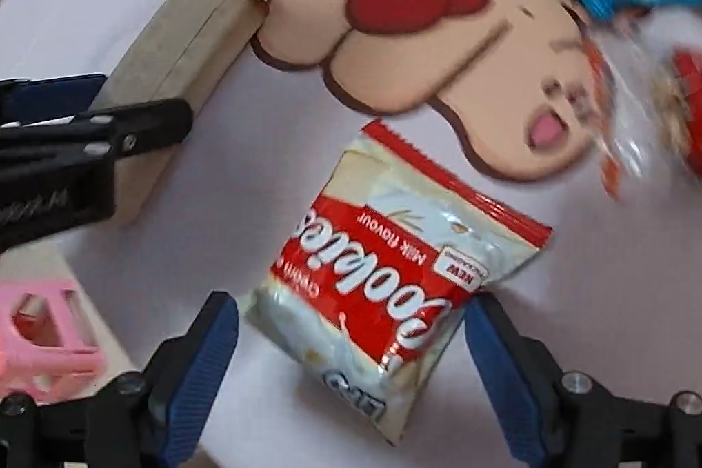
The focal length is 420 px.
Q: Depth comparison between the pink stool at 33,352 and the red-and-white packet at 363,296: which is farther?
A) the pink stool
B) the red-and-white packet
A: A
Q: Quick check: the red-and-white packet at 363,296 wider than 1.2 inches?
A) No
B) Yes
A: B
